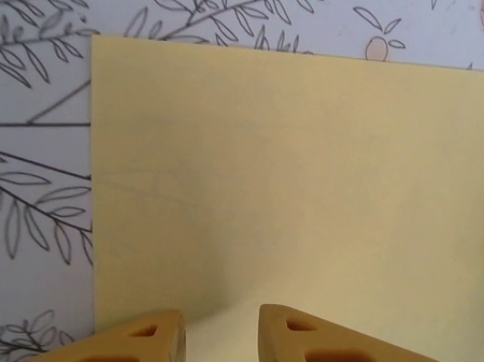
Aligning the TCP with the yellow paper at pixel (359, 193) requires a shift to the right.
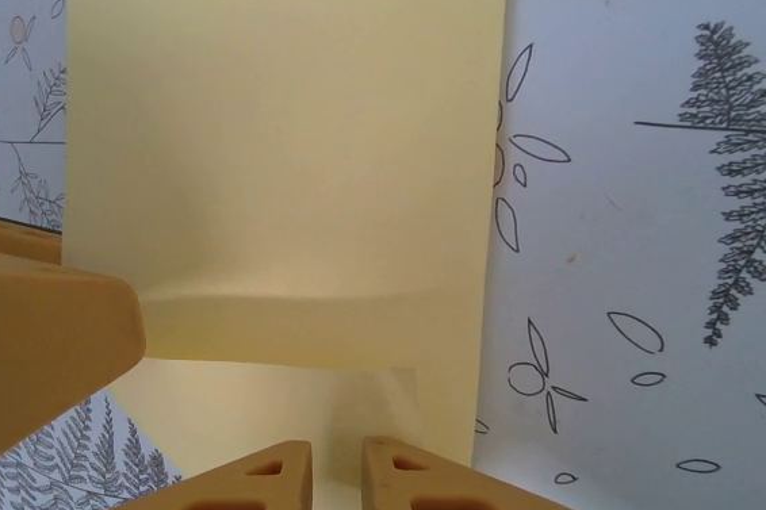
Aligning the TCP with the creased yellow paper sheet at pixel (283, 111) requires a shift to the left.
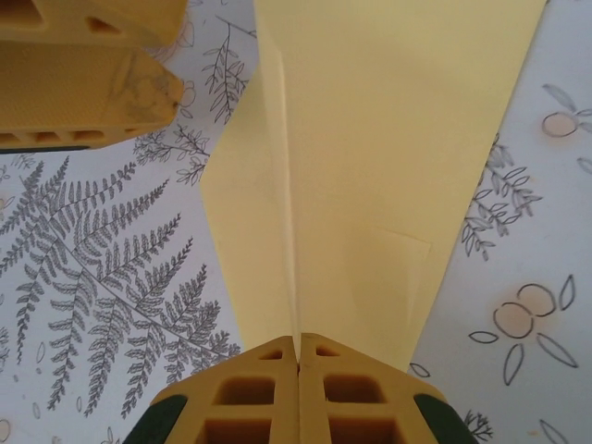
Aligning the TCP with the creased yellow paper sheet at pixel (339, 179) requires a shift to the right.
